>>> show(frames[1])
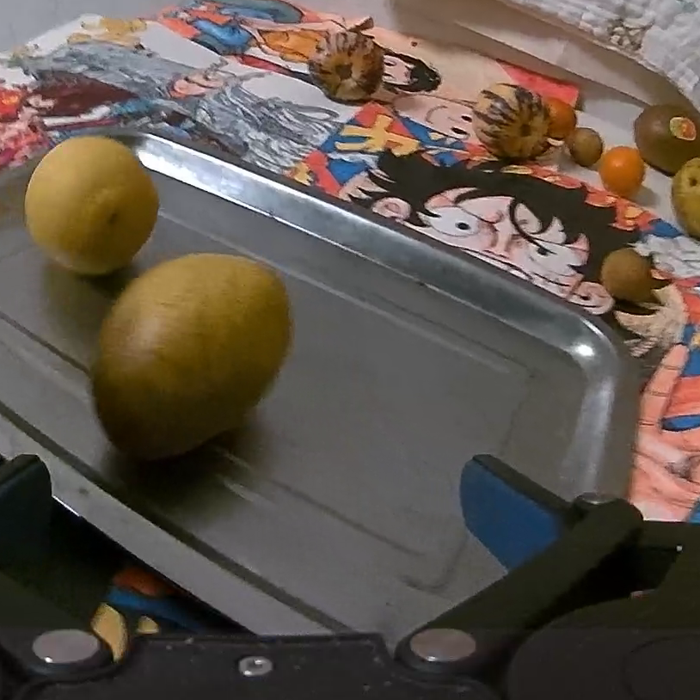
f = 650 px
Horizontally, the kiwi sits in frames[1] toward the right.
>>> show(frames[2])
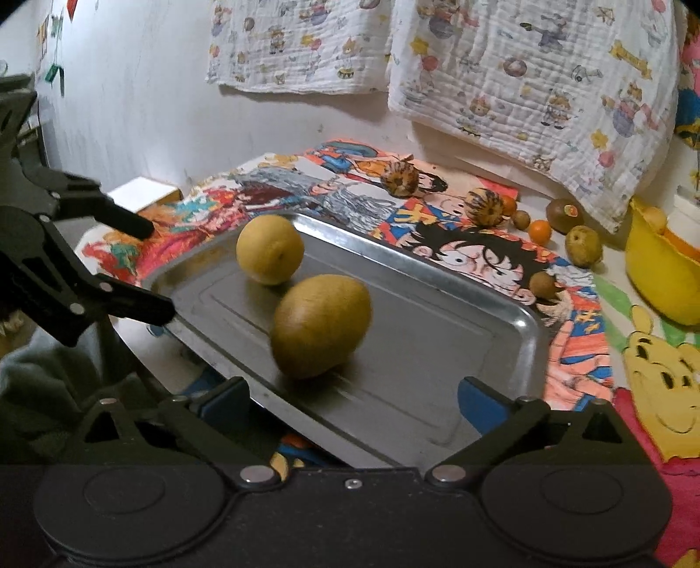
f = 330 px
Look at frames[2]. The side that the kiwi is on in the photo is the right.
